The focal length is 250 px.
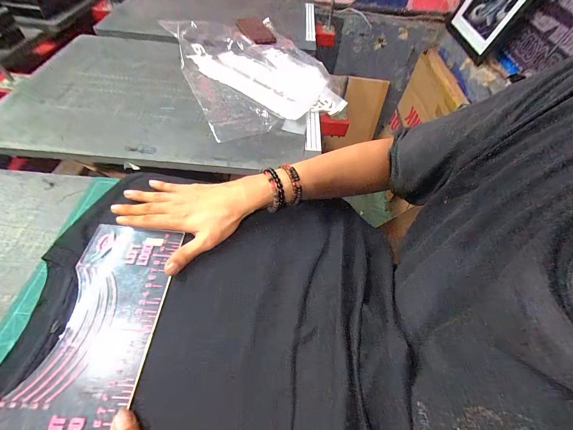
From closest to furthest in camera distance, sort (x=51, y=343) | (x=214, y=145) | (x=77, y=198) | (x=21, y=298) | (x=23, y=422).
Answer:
(x=23, y=422), (x=51, y=343), (x=21, y=298), (x=77, y=198), (x=214, y=145)

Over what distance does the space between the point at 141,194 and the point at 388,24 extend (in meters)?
1.49

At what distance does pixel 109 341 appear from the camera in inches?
10.39

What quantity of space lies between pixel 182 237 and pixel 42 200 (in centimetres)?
22.7

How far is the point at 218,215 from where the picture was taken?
0.33 m

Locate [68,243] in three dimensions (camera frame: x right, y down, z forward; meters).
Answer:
(-0.286, 0.037, 0.321)

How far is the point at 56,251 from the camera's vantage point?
313 mm

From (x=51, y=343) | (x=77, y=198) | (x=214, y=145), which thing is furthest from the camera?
(x=214, y=145)

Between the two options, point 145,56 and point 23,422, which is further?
point 145,56

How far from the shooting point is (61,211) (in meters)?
0.36

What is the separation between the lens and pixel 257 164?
44.9 centimetres

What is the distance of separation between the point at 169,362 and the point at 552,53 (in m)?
1.36

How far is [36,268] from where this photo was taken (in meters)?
0.31

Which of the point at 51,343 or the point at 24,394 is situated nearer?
the point at 24,394

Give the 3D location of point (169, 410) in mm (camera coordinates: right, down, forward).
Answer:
(-114, 191, 239)

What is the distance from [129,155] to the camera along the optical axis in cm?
43.9

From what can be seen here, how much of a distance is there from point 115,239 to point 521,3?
1469 millimetres

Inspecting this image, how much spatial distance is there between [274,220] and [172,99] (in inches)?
15.30

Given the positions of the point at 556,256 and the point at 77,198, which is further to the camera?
the point at 77,198

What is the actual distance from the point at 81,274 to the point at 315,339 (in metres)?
0.29

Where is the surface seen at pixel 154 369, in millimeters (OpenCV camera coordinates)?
(-137, 160, 254)

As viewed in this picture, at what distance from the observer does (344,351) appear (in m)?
0.27

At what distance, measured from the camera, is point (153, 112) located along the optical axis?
518 mm
